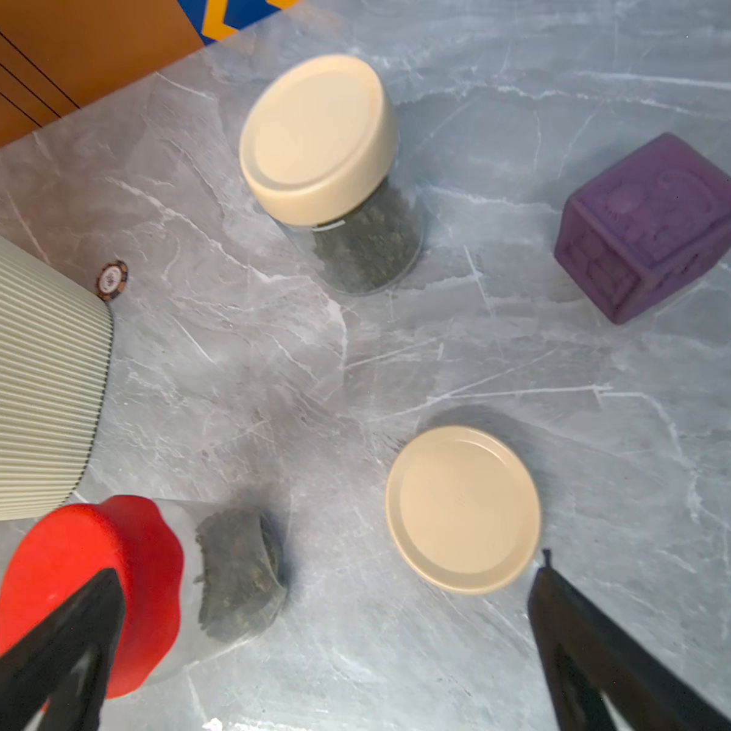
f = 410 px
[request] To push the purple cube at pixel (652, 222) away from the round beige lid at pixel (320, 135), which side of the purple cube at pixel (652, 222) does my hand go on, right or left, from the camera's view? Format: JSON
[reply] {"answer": "left"}
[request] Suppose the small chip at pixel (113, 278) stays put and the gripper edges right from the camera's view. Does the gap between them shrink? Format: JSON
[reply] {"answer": "no"}
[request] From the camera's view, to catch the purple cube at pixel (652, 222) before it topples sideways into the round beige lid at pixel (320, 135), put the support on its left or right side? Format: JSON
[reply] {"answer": "left"}
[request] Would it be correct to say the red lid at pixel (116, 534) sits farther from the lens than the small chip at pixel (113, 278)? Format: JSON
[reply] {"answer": "no"}
